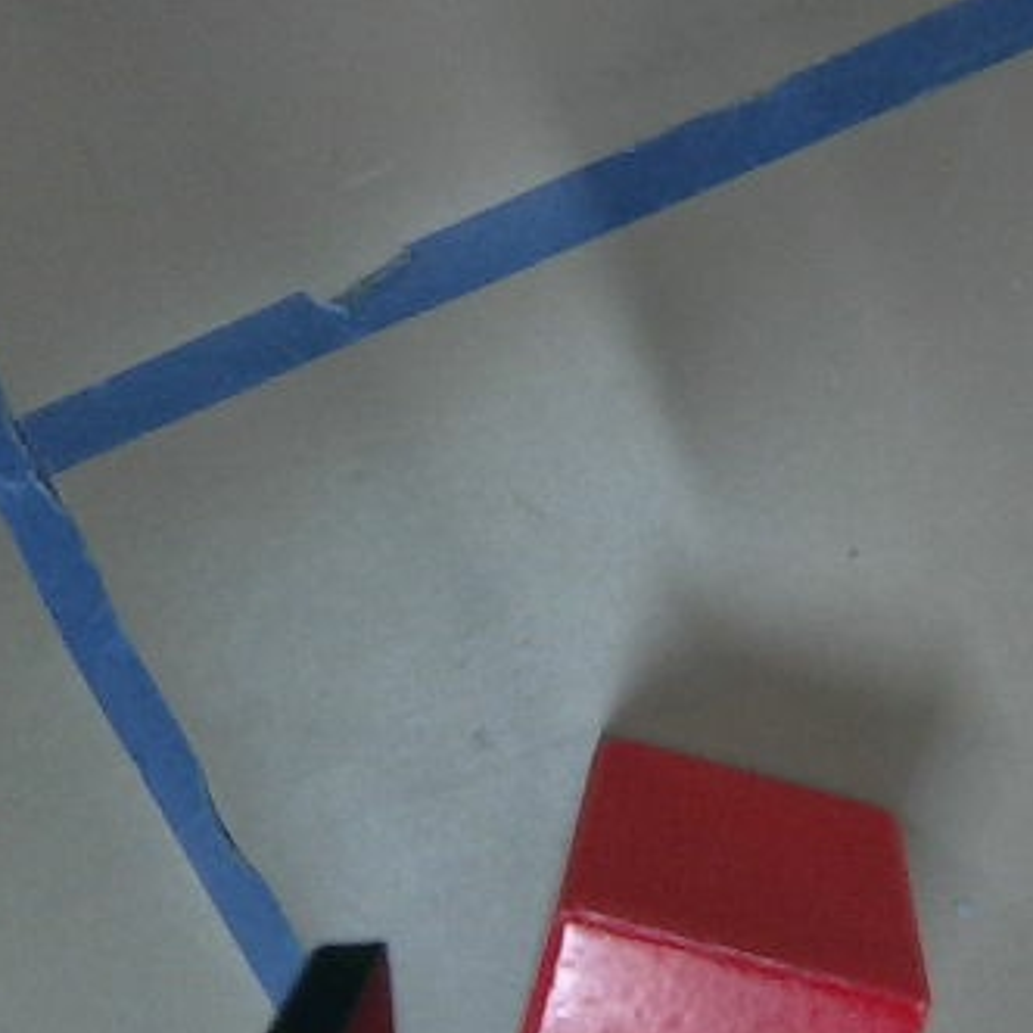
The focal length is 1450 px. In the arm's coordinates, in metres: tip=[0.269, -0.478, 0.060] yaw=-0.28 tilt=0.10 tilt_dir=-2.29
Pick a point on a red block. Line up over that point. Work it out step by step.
Red block: pixel (732, 997)
Spot straight below the gripper: (810, 723)
Offset right in the picture ~ -0.012 m
Offset up in the picture ~ -0.018 m
Picture right, in the arm's axes = (cos(yaw), sin(yaw)) = (cos(-0.28), sin(-0.28)) = (0.961, -0.276)
Picture up, in the arm's axes = (-sin(yaw), cos(yaw)) = (0.276, 0.961)
Move = offset right * picture right + offset up * picture up = -0.012 * (0.961, -0.276) + (-0.018) * (0.276, 0.961) = (-0.017, -0.014) m
Goal = tip + move = (0.269, -0.478) + (-0.017, -0.014) = (0.252, -0.492) m
Distance to move = sqrt((-0.017)**2 + (-0.014)**2) = 0.022 m
Lined up before the move (within 0.02 m)? 0.022 >= 0.02, so no
